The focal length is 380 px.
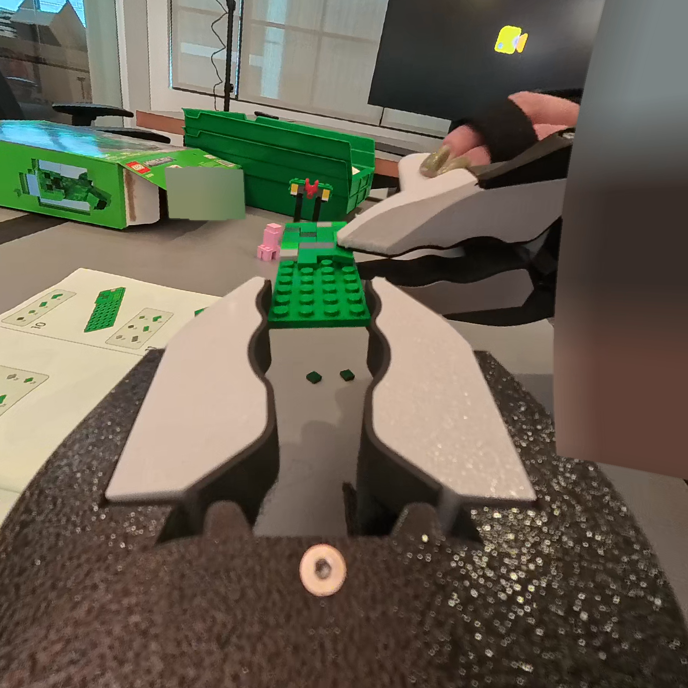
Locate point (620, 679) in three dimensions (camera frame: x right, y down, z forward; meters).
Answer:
(0.030, 0.036, 0.047)

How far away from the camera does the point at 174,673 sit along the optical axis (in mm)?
44

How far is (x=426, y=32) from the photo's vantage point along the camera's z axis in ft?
7.306

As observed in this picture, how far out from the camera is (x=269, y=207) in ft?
1.962

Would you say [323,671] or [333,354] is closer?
[323,671]

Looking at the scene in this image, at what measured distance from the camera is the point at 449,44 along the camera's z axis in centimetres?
224.9

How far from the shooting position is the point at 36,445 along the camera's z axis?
17.5cm

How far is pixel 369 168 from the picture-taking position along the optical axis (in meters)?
0.692

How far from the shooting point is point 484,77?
91.76 inches

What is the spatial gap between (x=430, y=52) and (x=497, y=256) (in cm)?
283.7

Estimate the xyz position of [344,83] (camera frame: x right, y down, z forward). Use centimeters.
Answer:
(-0.2, -264.3, 355.0)

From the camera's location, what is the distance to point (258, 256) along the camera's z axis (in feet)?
1.396

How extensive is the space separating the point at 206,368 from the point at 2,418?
172mm

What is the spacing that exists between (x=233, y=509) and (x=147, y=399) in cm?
3.2

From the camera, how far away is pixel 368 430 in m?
0.076

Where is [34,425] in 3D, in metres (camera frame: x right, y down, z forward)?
(-0.155, 0.040, 0.183)

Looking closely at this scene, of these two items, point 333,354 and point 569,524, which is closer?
point 569,524

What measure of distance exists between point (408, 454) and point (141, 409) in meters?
0.053

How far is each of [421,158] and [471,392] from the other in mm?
133
